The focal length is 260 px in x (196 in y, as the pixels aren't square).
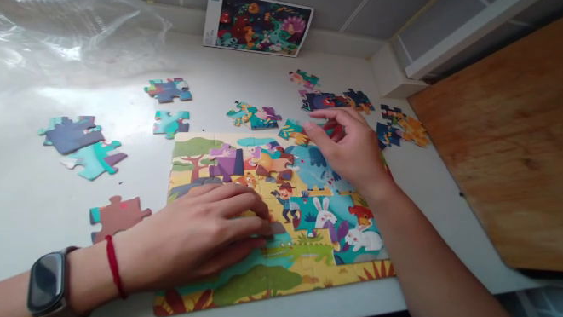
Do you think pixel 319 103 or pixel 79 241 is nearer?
pixel 79 241

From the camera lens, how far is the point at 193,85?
15.20 inches

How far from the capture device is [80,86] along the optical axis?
1.102 ft

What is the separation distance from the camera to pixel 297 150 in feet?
1.289

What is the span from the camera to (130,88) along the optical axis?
0.353 meters

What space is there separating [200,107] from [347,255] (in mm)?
311

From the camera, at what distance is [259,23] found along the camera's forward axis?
0.393 m

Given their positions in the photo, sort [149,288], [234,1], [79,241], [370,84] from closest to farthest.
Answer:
[149,288]
[79,241]
[234,1]
[370,84]

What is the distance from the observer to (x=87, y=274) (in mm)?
234

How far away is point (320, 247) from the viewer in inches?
13.93

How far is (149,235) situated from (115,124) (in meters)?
0.189

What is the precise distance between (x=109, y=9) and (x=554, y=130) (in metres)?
0.607

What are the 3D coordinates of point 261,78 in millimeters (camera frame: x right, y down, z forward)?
(-34, -180, 431)

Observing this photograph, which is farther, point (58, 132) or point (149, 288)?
point (58, 132)

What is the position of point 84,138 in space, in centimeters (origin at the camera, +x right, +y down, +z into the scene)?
(-23.4, -3.2, 31.3)

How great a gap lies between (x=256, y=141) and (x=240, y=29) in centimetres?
26.1

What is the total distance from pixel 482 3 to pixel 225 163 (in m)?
0.464

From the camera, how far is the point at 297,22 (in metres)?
0.405

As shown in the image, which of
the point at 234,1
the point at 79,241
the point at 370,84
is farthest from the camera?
the point at 370,84

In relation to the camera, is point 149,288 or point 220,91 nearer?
point 149,288

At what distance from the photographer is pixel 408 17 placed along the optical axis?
1.429 feet

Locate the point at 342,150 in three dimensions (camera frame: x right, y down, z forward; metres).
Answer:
(0.072, -0.014, 0.319)

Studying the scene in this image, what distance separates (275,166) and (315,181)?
0.061 metres
